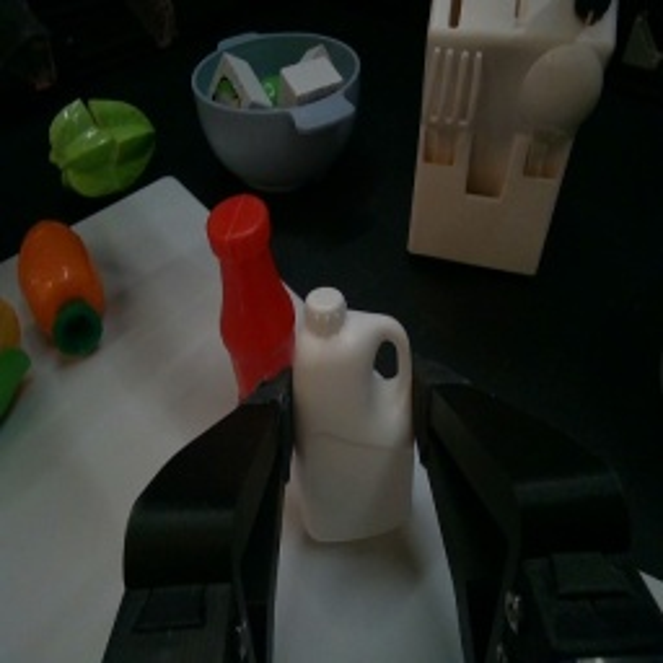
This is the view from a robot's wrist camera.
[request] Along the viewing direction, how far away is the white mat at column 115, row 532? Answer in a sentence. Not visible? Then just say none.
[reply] The distance from the camera to the white mat at column 115, row 532 is 0.153 metres.
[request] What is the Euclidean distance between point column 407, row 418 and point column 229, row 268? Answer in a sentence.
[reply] The estimated distance from point column 229, row 268 to point column 407, row 418 is 0.069 metres.
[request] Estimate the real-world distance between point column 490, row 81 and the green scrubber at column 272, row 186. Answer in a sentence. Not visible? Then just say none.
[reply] none
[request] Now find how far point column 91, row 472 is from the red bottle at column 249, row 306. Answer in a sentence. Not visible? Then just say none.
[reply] Measured point to point, the red bottle at column 249, row 306 and point column 91, row 472 are 0.092 metres apart.
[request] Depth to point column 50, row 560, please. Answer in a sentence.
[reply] Relative to the camera, point column 50, row 560 sits at a depth of 0.148 metres.
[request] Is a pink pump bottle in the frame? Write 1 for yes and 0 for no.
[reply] 0
